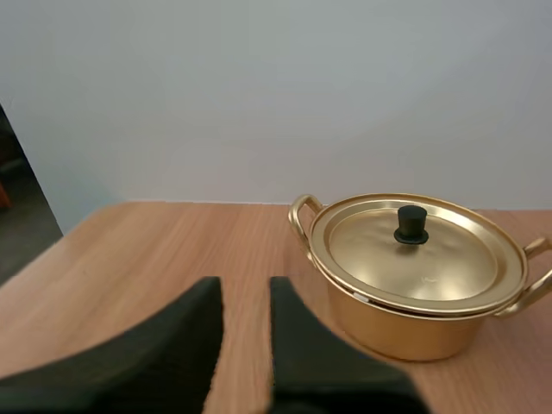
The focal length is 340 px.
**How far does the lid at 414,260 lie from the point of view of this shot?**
10.1 in

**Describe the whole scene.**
A shiny gold pot with its lid on sits on the right side of a light wooden table. Behind the table is a plain pale wall, and the dark, blurry fingers of a gripper reach in from the bottom edge.

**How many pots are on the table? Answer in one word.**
One

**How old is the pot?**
The photo can't show how old the pot is.

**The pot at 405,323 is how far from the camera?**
9.0 in

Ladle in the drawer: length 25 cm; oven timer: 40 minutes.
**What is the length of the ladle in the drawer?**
25 cm

